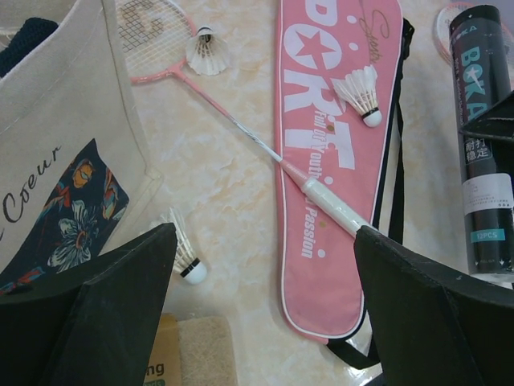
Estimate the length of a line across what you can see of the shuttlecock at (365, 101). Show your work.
True size ≈ 8.7 cm
Edge pixels: (351, 72), (377, 125)
Size in pixels = sqrt((377 - 351)^2 + (125 - 72)^2) = 59 px
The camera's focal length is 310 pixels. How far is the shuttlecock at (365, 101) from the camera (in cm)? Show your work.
Distance from the camera = focal length * true size / size in pixels = 310 * 8.7 / 59 = 45.7 cm
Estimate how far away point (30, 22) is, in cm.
14.2
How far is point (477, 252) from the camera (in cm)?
36.2
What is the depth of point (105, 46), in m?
0.21
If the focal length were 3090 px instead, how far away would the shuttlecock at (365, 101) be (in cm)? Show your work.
Distance from the camera = focal length * true size / size in pixels = 3090 * 8.7 / 59 = 455.6 cm
